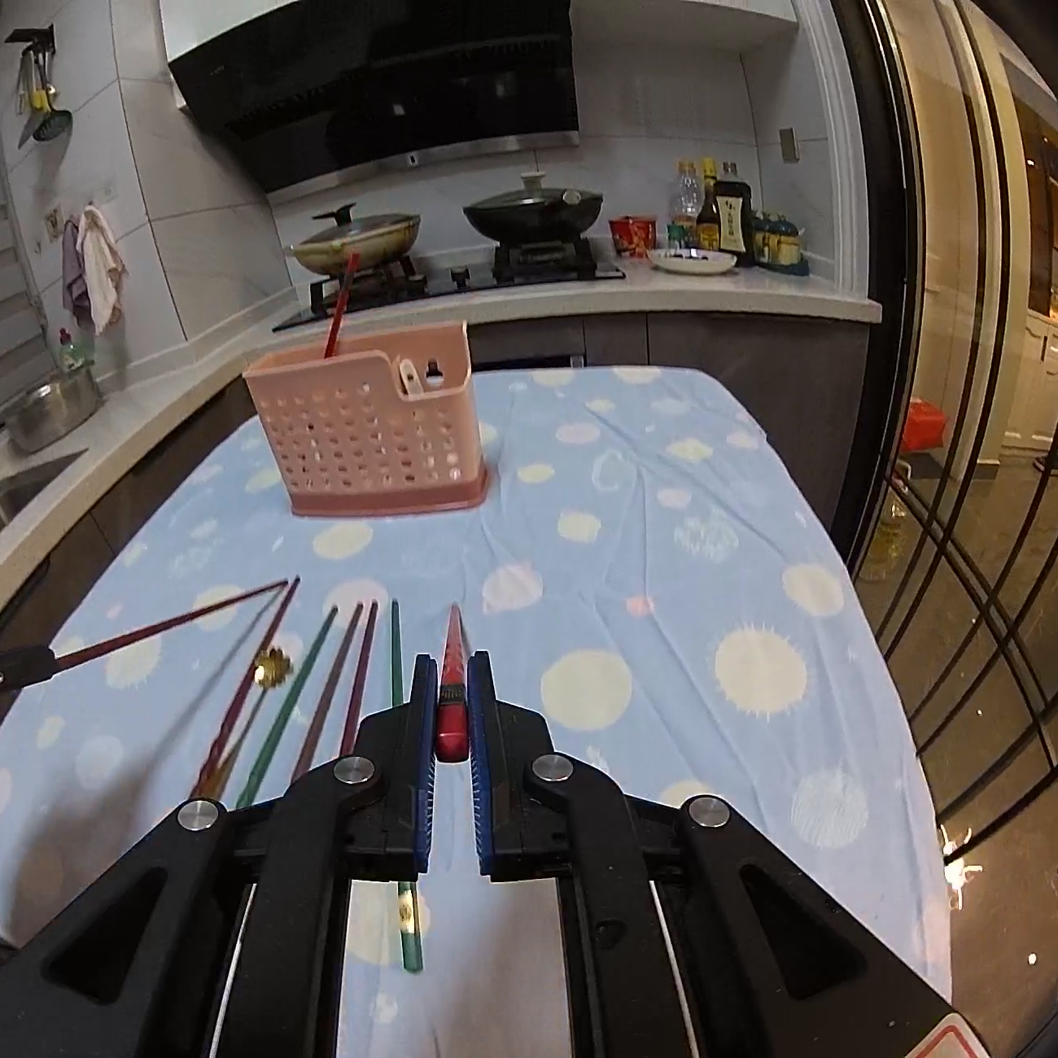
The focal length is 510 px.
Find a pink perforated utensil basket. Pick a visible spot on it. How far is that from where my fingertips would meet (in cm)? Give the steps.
Where the fingertips would meet: pixel (458, 686), depth: about 12.9 cm
Pink perforated utensil basket: pixel (358, 446), depth: about 40.3 cm
Ahead = object depth - fingertip depth = 40.3 - 12.9 = 27.4 cm
Right of the fingertips: about -7.9 cm
Down from the fingertips: about -11.9 cm
Total distance = sqrt(ahead^2 + right^2 + down^2) = sqrt(27.4^2 + (-7.9)^2 + (-11.9)^2) = 30.9 cm
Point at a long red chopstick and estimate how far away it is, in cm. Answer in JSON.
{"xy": [245, 684], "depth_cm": 31.2}
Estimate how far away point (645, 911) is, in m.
0.044
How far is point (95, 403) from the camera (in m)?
0.898
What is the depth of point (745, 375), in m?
0.830
